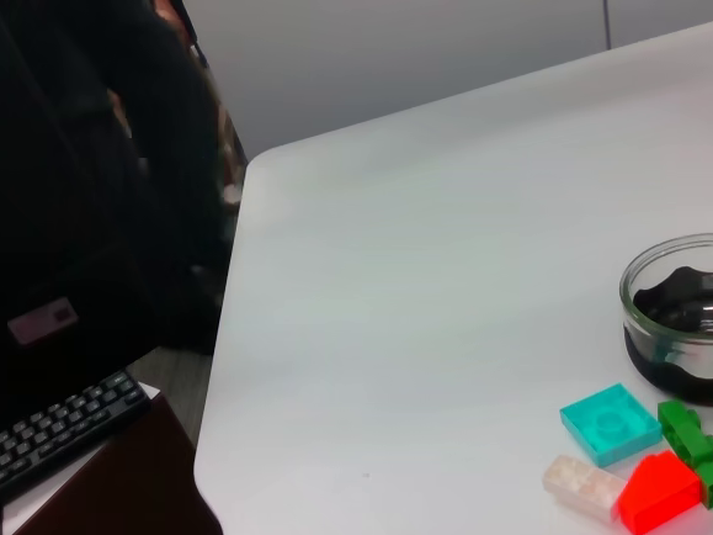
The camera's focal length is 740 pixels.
**Give your best guess for how wide the blue block @ column 610, row 422 is.
[A] 9 centimetres
[B] 2 centimetres
[C] 5 centimetres
[D] 3 centimetres**
D

**what depth is the blue block @ column 610, row 422 at
[A] 33 centimetres
[B] 54 centimetres
[C] 20 centimetres
[D] 13 centimetres**
A

